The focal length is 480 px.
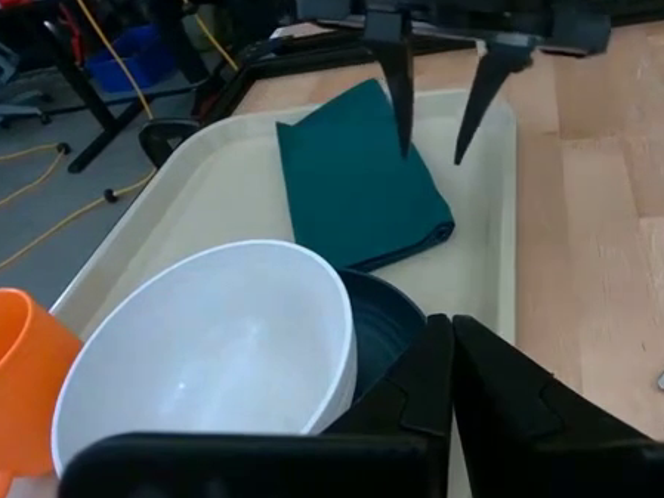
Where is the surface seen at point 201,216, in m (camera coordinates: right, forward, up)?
(-0.121, 0.470, 0.030)

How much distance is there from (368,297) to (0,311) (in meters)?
0.23

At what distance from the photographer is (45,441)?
11.25 inches

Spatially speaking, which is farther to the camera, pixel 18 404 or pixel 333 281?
pixel 18 404

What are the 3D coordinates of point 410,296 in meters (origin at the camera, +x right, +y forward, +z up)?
(0.054, 0.323, -0.032)

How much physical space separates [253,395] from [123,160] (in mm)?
2794

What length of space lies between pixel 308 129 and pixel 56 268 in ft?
6.79

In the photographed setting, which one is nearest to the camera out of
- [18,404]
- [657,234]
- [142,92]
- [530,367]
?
[530,367]

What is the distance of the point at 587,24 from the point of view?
0.820ft

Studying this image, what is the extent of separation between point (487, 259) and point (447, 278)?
3.1cm

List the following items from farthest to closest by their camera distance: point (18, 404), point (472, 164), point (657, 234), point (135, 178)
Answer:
point (135, 178) > point (472, 164) > point (657, 234) > point (18, 404)

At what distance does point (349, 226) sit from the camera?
387mm

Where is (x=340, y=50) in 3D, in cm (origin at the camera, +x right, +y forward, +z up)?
(1.3, 62.2, 25.5)

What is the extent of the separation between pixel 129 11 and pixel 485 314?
12.483 feet

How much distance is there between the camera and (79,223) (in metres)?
2.44

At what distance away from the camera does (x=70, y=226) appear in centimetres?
244.0

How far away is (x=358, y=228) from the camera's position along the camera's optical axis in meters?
0.38

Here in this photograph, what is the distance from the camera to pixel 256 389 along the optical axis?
0.29 m

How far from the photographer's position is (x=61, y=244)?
235.1cm

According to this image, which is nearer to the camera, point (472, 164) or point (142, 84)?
point (472, 164)

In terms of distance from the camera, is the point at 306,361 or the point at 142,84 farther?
the point at 142,84

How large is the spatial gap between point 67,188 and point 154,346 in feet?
9.30

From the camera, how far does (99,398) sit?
9.46 inches
